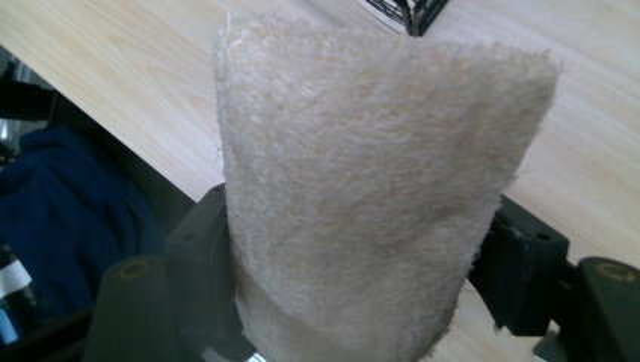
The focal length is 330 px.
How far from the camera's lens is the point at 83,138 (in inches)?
14.30

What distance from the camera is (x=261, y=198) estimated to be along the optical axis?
0.060 m

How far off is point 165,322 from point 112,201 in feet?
1.139

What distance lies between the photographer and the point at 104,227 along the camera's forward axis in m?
0.340

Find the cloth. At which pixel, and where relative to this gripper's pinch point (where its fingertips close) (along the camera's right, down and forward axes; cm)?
[370, 187], offset (0.0, -0.5, -5.8)

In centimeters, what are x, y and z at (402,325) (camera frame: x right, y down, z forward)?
(1.8, 3.2, 7.2)

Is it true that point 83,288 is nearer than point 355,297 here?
No

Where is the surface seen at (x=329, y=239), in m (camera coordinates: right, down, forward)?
(0.002, 0.011, 0.060)

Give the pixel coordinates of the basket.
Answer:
(411,11)

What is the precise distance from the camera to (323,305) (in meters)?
0.068

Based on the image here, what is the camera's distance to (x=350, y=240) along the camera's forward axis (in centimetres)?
6.0

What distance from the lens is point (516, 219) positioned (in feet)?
0.247

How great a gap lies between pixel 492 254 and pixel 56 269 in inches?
16.17

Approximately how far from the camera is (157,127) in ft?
0.876

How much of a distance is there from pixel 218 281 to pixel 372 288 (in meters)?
0.034

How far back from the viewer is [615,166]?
0.592 ft

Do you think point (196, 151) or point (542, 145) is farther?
point (196, 151)

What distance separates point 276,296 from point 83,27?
1.016ft

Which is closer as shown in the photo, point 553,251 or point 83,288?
point 553,251
